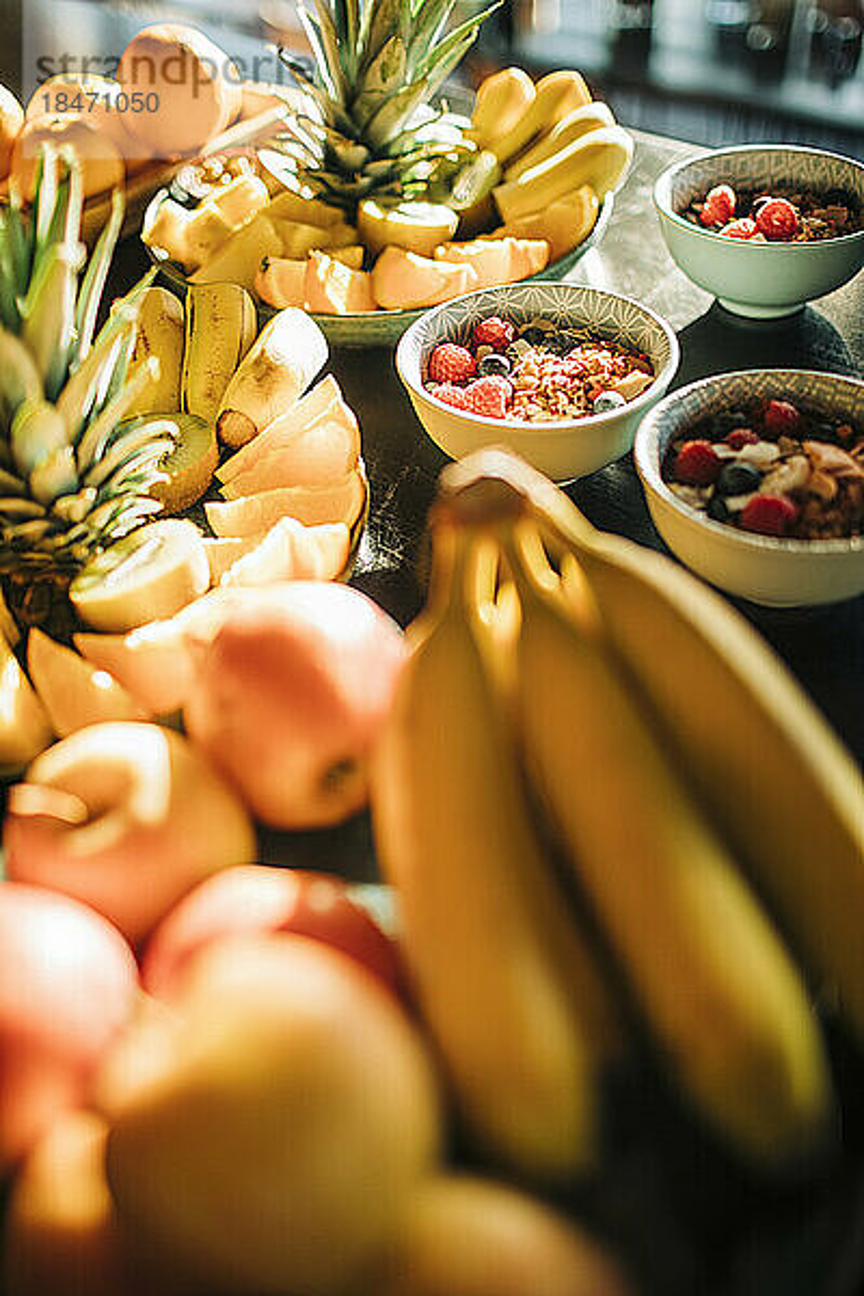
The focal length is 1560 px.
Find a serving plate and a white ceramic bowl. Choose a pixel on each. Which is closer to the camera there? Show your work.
Serving plate: at (374, 318), depth ≈ 82.6 cm
White ceramic bowl: at (549, 437), depth ≈ 69.8 cm
Comparison: 69.8 < 82.6
Closer to the camera: white ceramic bowl
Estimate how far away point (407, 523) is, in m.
0.742
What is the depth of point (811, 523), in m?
0.656
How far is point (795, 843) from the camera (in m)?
0.491
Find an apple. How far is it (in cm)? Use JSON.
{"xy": [262, 914], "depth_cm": 52.0}
